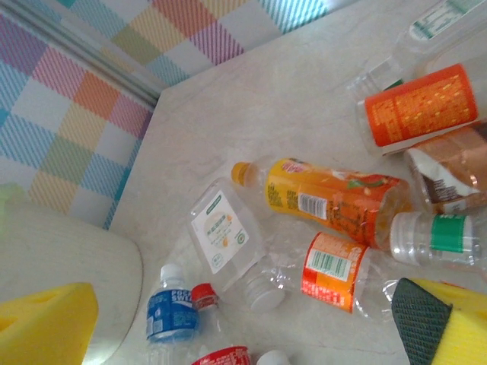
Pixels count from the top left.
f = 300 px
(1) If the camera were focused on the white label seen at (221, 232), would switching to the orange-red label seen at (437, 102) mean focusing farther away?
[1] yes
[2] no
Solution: [2] no
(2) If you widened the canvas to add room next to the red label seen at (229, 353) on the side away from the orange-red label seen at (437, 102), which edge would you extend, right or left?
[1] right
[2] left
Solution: [2] left
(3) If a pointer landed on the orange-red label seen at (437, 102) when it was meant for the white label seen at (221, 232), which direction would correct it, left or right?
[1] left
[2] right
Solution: [1] left
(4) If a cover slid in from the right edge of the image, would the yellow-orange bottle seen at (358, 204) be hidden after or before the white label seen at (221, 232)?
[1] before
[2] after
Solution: [1] before
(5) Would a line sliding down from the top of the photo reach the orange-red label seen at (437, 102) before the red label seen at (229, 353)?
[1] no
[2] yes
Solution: [2] yes
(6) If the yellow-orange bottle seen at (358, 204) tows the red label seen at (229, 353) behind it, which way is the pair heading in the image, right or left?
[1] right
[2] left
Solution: [1] right
